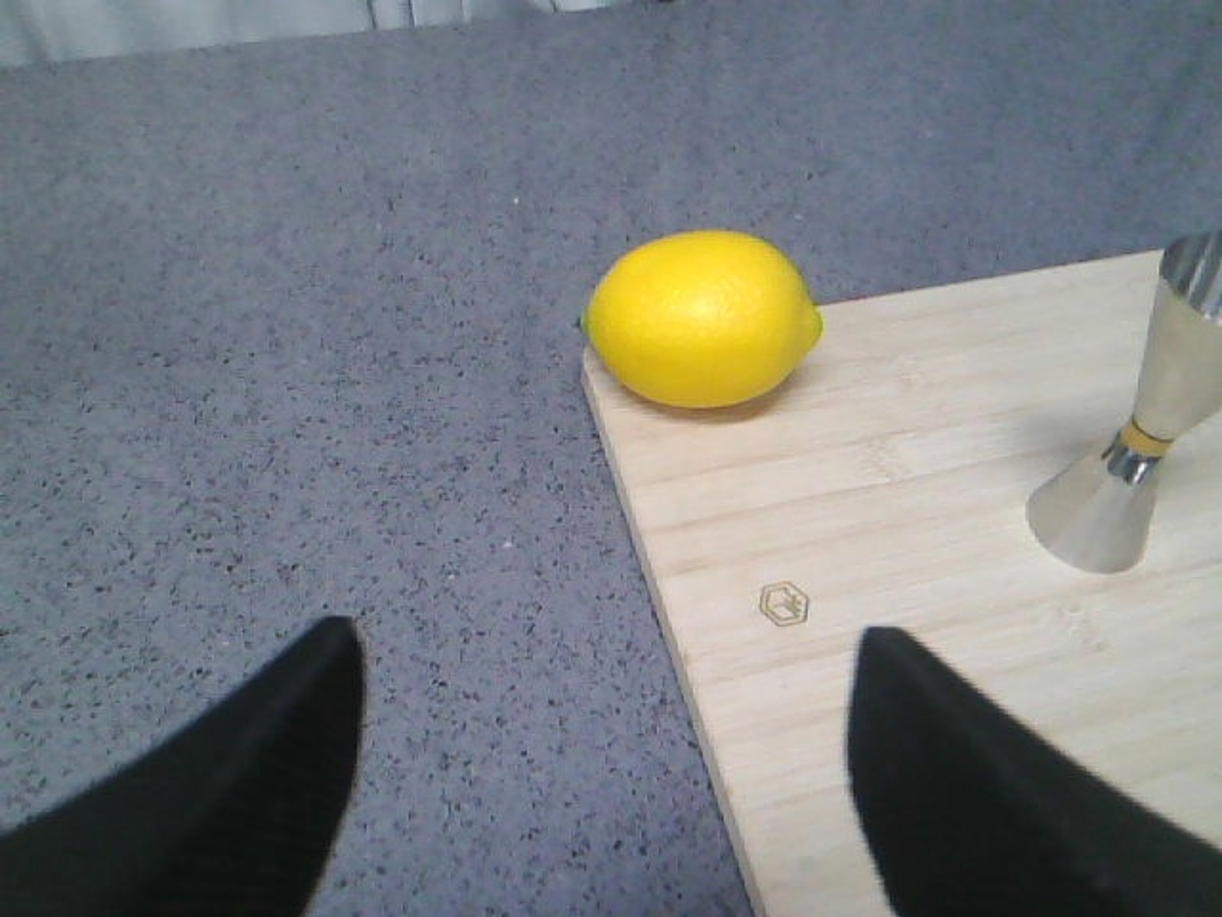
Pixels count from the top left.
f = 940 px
width (the lemon) (cm): 7.9
the lemon observed depth (cm): 33.4
